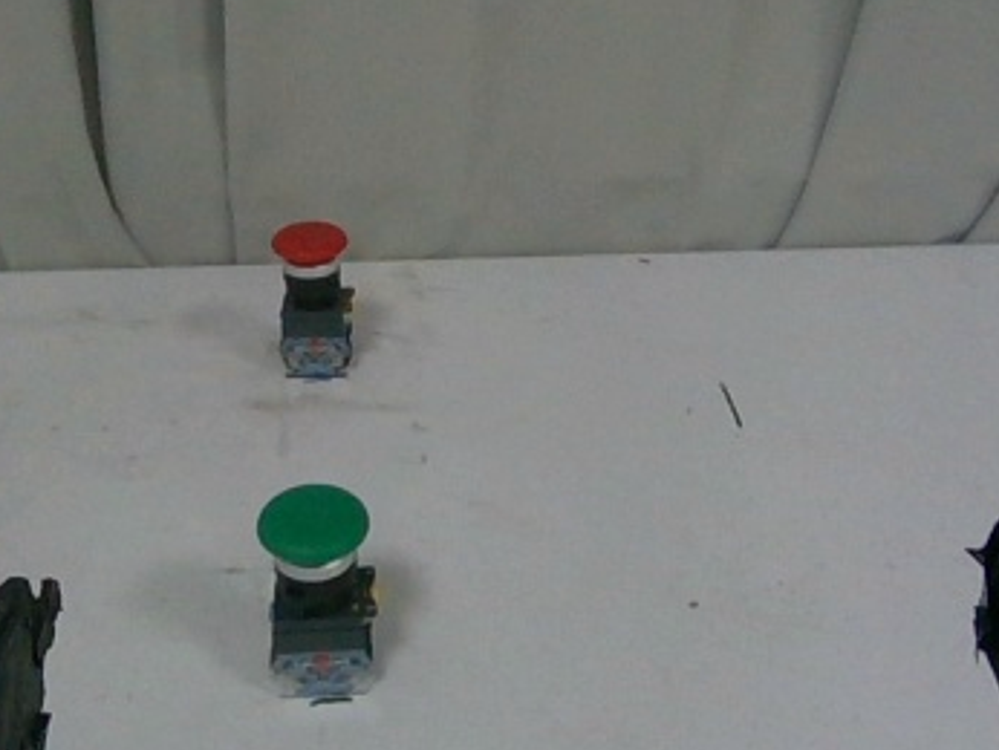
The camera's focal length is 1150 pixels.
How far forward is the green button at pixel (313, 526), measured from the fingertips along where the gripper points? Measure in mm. 233 mm
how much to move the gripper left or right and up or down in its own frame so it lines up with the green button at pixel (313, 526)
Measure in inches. 1.2 in left; 7.4 in down
